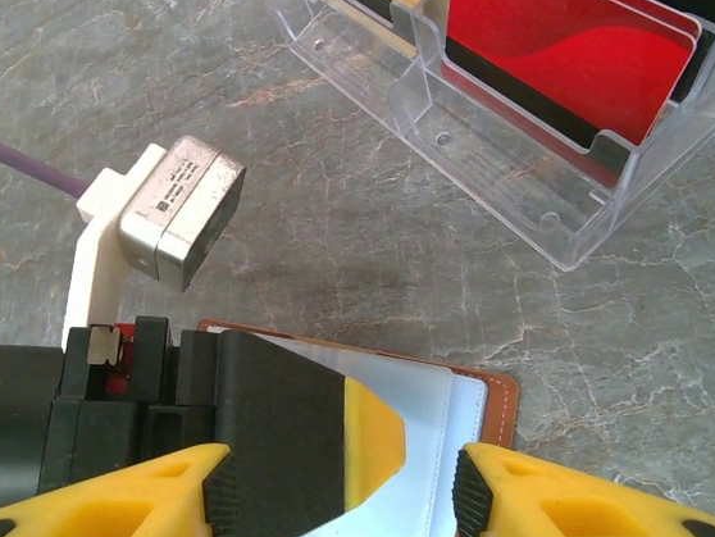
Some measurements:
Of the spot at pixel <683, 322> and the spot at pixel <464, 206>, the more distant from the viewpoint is the spot at pixel <464, 206>.
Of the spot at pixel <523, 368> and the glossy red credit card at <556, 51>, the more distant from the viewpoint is the spot at pixel <523, 368>.
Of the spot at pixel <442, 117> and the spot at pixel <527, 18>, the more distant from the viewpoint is the spot at pixel <442, 117>.
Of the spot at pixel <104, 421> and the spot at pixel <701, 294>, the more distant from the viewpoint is the spot at pixel <701, 294>.
